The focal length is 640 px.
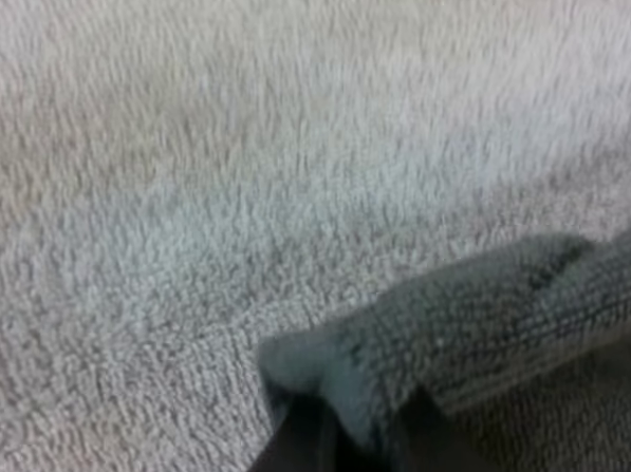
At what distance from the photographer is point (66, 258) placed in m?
0.156

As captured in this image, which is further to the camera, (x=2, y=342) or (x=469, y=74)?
(x=469, y=74)

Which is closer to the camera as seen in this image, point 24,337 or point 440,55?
point 24,337

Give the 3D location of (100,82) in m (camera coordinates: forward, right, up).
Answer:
(0.166, -0.054, 0.039)

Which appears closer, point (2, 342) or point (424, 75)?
point (2, 342)

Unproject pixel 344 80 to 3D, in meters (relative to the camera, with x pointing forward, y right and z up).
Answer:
(0.182, 0.008, 0.044)

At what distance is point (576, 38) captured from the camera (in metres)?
0.204

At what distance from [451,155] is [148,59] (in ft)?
0.286

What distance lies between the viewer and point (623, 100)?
20.4 cm

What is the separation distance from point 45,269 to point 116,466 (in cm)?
4.9

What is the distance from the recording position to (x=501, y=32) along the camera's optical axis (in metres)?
0.198

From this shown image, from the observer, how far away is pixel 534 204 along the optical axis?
0.190 meters

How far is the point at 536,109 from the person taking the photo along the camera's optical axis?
0.642 ft

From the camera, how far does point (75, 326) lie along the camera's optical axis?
154 millimetres

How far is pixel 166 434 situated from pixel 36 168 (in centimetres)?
7.2

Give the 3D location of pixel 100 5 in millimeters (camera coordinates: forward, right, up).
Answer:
(170, -55, 60)

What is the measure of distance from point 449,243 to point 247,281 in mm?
58

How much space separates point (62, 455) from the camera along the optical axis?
0.148 m

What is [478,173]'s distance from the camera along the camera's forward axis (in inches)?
7.36

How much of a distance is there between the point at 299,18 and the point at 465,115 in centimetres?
5.5
